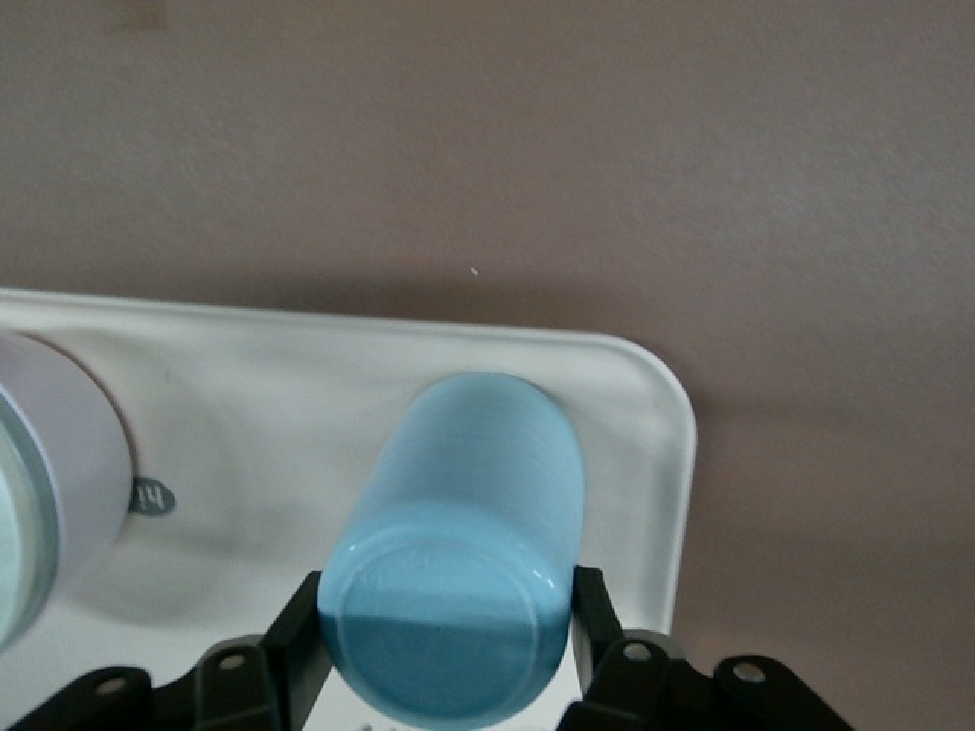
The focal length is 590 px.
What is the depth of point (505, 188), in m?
0.191
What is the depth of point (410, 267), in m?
0.200
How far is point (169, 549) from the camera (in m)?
0.232
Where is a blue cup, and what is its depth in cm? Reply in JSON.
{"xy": [445, 590], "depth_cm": 12.4}
